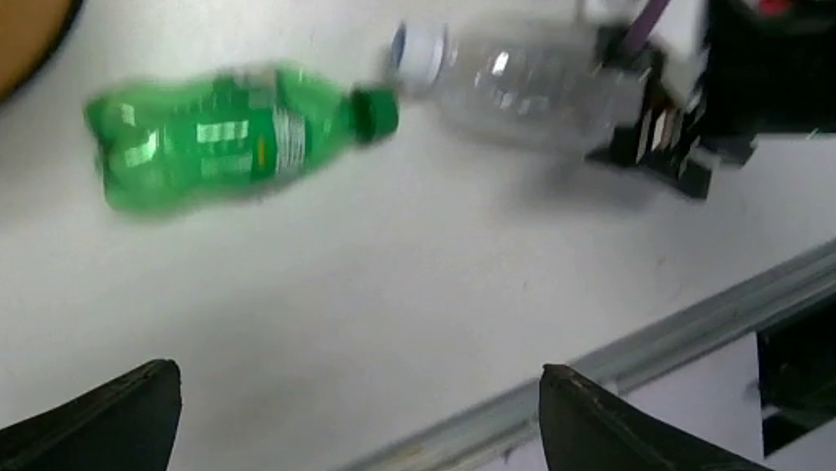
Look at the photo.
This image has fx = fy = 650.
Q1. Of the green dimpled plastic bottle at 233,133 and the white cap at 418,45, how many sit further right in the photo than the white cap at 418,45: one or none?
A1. none

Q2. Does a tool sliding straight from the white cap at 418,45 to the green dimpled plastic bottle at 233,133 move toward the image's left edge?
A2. yes

